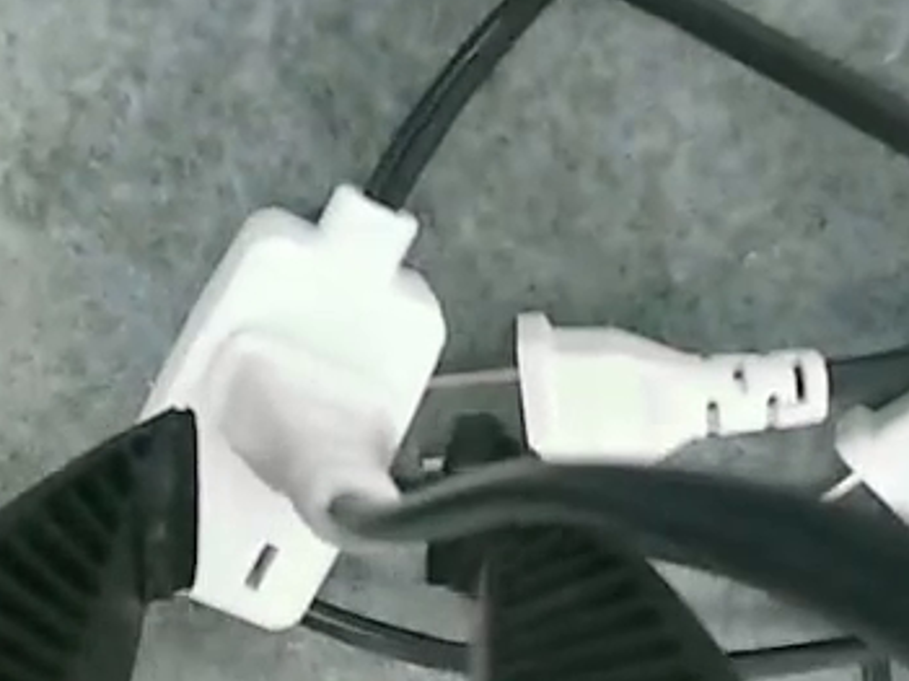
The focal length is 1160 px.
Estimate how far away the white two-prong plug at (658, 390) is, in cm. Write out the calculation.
Real span: about 4.1 cm
Opposite edges: (519, 384), (829, 398)
Apparent span = sqrt((829 - 519)^2 + (398 - 384)^2) = 310 px
Depth = focal length * real span / apparent span = 1160 * 4.1 / 310 = 15.3 cm
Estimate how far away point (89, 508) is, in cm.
10.9
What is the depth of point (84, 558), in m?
0.104
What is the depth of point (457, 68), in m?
0.149
